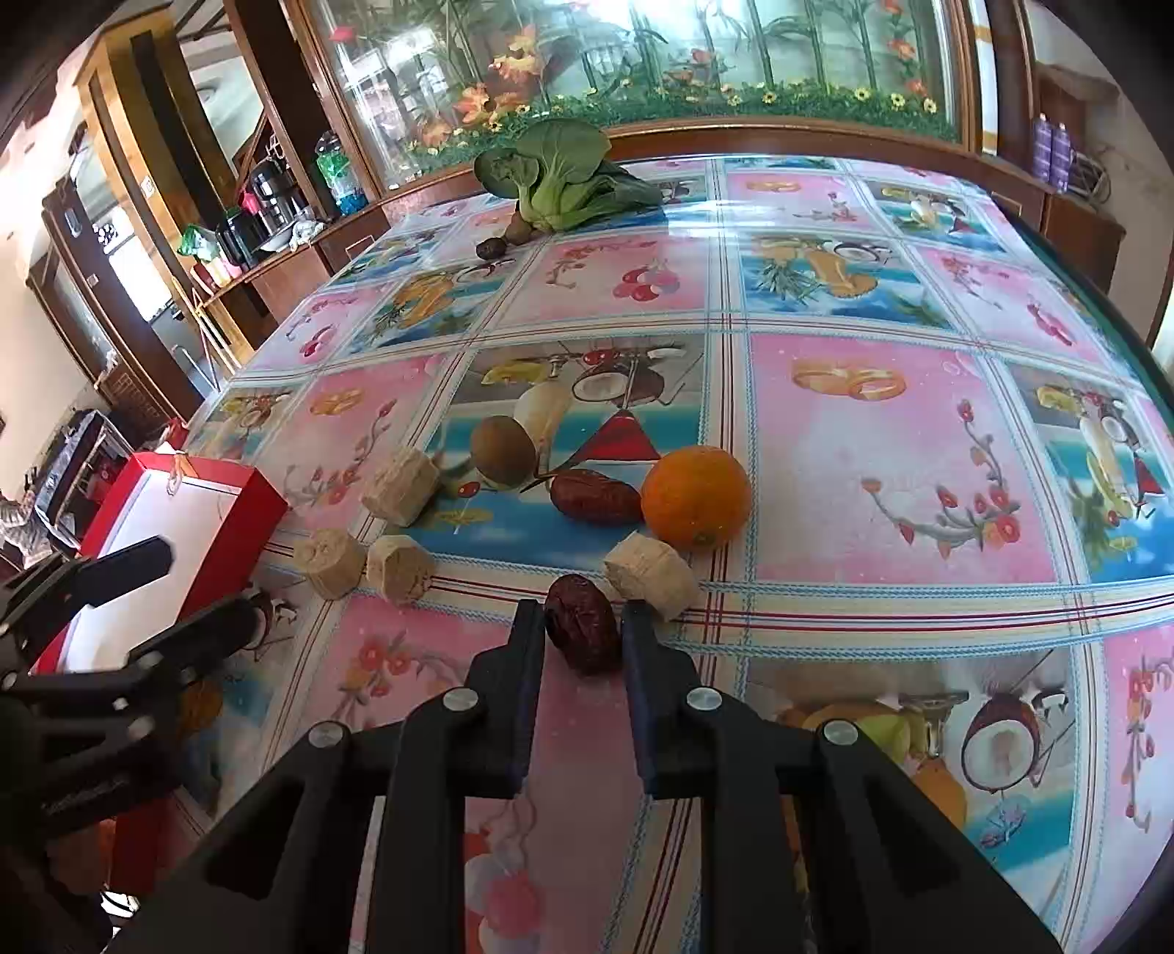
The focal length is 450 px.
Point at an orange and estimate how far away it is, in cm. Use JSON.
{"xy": [695, 494], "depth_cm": 11.5}
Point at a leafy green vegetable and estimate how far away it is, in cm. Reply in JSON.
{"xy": [560, 177], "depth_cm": 29.2}
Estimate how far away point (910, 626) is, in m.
0.10
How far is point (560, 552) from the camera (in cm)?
14.4
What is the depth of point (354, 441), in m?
0.21
